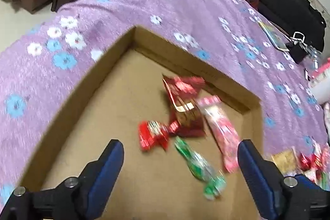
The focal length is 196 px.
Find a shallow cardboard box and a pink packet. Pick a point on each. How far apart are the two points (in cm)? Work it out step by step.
Shallow cardboard box: at (116, 55), depth ≈ 20.8 cm
Pink packet: at (220, 131), depth ≈ 22.1 cm
Gap in the image plane ≈ 14.7 cm
Depth gap = 22.1 − 20.8 = 1.3 cm
Total distance = √(gap in the image plane² + depth gap²) = √(14.7² + 1.3²) = 14.8 cm
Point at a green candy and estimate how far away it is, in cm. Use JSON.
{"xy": [198, 167], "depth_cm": 18.6}
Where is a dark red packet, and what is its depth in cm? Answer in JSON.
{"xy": [184, 103], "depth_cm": 20.5}
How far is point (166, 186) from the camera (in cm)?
17.2
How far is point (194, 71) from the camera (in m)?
0.25
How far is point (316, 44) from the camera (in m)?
1.36
